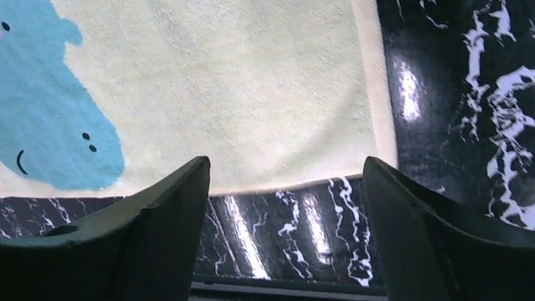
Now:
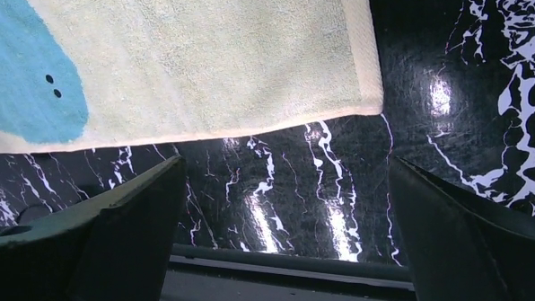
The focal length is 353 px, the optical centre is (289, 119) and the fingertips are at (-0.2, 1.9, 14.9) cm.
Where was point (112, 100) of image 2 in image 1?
[150, 156]
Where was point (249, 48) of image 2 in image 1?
[285, 122]
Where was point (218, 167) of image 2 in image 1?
[247, 212]
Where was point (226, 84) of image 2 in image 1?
[262, 149]
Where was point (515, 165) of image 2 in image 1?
[499, 212]
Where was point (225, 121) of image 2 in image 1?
[258, 177]
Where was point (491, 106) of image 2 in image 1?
[482, 170]
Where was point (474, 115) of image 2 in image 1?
[468, 176]
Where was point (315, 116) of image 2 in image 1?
[339, 173]
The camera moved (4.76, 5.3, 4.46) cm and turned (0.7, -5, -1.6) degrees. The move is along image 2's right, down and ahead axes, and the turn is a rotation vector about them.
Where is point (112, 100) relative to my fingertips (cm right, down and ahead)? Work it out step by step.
Match in image 1: (150, 156)
Lens distortion: small
With the camera's turn undone = (150, 156) rotated by (-0.7, 5, 1.6) degrees = (183, 156)
Parallax in x = 183 − 112 = 71 px
Pixels from centre = 183 − 289 = -106 px
Depth = (focal length × move right − pixels from centre × move ahead) ÷ parallax = (353 × 4.76 − (-106) × 4.46) ÷ 71 = (1680.28 − (-472.76)) ÷ 71 = 2153.04 ÷ 71 = 30.3 cm
Right of the camera ≈ -15.4 cm
Down from the camera ≈ -1.7 cm
Offset = (right, down, depth) − fingertips = (-15.4, -1.7, 30.3) − (-0.2, 1.9, 14.9) = (-15.2, -3.6, 15.4) cm
Between the fingers? no
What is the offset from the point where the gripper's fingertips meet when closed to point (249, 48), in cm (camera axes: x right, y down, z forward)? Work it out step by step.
Match in image 1: (285, 122)
Lens distortion: small
With the camera's turn undone = (285, 122) rotated by (-0.7, 5, 1.6) degrees = (316, 127)
Parallax in y = 127 − 48 = 79 px
Pixels from centre = 127 − 119 = 8 px
Depth = (focal length × move down − pixels from centre × move ahead) ÷ parallax = (353 × 5.3 − 8 × 4.46) ÷ 79 = (1870.9 − 35.68) ÷ 79 = 1835.22 ÷ 79 = 23.2 cm
Right of the camera = (x − centre x) × depth ÷ focal length = (249 − 289) × 23.2 ÷ 353 = -2.6 cm
Down from the camera = (y − centre y) × depth ÷ focal length = (48 − 119) × 23.2 ÷ 353 = -4.7 cm
Offset = (right, down, depth) − fingertips = (-2.6, -4.7, 23.2) − (-0.2, 1.9, 14.9) = (-2.4, -6.6, 8.3) cm
Between the fingers? no
